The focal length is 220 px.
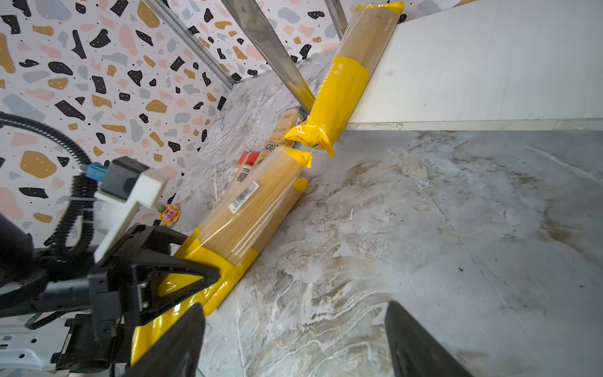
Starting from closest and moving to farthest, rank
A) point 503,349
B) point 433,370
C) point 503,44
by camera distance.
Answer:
point 433,370
point 503,349
point 503,44

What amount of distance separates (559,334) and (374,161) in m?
0.26

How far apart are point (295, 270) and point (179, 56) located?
78.9 centimetres

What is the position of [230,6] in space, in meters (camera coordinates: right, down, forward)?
(-0.084, -0.201, 0.258)

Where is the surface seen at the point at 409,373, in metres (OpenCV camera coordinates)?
(0.038, 0.061, 0.081)

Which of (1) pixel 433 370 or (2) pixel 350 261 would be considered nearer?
(1) pixel 433 370

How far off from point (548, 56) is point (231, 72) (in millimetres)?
859

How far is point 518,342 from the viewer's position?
0.687 feet

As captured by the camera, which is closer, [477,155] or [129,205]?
[129,205]

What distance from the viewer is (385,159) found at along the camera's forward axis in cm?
36.2

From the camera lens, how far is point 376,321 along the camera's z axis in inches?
10.77

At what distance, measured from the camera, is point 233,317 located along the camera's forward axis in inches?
15.26

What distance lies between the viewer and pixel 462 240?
0.26 meters

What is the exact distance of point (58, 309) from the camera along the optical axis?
197 millimetres

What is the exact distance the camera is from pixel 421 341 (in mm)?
72

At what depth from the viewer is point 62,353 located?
1.145 ft

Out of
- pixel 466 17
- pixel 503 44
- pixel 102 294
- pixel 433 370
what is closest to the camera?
pixel 433 370

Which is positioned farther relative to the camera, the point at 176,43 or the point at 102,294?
the point at 176,43

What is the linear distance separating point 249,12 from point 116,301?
32.0 cm

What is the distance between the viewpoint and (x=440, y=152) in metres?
0.32

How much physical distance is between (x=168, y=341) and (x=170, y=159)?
2.687 feet

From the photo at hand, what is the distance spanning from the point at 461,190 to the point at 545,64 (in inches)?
5.56

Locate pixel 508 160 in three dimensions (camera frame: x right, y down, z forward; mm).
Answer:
(247, -32, 274)
